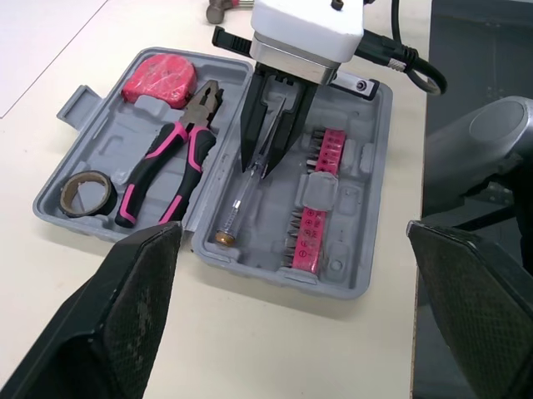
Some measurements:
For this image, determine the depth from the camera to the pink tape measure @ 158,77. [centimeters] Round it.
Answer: 30 cm from the camera.
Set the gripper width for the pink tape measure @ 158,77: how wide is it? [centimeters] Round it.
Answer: Close to 6 cm.
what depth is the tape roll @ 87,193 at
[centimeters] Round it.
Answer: 25 cm, roughly.
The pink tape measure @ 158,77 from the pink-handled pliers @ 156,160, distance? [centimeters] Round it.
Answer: 9 cm
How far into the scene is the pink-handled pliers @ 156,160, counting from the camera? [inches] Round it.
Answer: Maybe 10 in.
